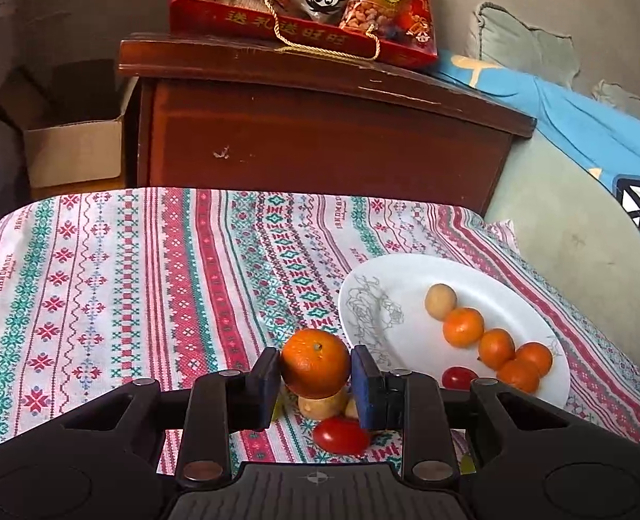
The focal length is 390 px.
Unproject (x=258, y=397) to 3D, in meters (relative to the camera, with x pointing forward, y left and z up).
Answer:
(0.108, 0.018, -0.040)

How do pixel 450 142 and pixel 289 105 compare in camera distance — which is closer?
pixel 289 105

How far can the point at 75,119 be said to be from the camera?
0.569m

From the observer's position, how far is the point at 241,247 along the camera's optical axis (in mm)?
338

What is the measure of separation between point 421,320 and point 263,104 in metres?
0.227

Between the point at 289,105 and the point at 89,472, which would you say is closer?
the point at 89,472

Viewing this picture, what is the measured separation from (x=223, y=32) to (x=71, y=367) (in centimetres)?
47.5

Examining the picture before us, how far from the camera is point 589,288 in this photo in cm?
39.3

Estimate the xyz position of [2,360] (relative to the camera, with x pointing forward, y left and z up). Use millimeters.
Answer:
(179, 197, -63)

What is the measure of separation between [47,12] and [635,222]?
91.1 cm

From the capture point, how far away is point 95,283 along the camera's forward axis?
0.861 ft

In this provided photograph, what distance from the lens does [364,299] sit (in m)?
0.303

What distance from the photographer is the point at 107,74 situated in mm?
568

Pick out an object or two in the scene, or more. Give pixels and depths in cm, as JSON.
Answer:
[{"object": "small round orange mandarin", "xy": [315, 363], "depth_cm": 14.7}, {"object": "patterned red-and-green tablecloth", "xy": [107, 293], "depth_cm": 25.7}]

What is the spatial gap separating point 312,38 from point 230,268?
378 mm

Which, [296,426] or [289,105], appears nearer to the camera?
[296,426]

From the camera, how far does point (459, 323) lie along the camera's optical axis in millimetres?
283

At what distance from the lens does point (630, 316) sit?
0.340 m
